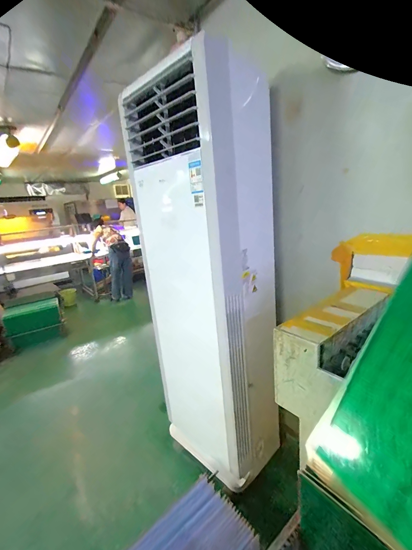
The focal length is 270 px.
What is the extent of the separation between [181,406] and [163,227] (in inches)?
47.10

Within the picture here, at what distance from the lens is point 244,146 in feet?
3.742

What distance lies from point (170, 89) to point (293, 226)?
0.939 m

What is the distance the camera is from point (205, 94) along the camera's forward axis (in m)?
0.934

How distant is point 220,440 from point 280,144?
5.799 ft

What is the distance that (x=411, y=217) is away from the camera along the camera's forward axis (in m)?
1.278

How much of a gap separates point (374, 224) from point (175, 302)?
1203 millimetres

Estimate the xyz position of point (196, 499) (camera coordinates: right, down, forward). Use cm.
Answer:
(-4.2, 96.0, 113.3)

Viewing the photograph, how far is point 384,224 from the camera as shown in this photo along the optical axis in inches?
54.07

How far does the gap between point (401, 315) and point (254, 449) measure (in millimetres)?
1278

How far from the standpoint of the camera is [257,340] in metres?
1.293

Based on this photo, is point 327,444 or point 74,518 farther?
point 74,518

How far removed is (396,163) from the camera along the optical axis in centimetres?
125.1

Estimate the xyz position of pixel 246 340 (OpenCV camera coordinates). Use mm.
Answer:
(194, 311, 1260)

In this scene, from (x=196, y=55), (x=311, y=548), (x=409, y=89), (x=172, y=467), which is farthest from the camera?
(x=172, y=467)

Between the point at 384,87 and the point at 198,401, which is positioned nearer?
the point at 384,87

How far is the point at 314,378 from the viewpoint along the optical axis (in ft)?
2.449

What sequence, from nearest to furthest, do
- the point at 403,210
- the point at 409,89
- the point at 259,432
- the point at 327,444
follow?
the point at 327,444
the point at 409,89
the point at 403,210
the point at 259,432

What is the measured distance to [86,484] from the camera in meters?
1.611

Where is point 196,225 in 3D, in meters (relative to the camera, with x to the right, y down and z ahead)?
(-0.051, -0.270, 1.446)

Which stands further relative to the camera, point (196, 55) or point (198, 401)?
point (198, 401)

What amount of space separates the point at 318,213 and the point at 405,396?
1.238 metres

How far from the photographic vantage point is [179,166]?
4.010 feet
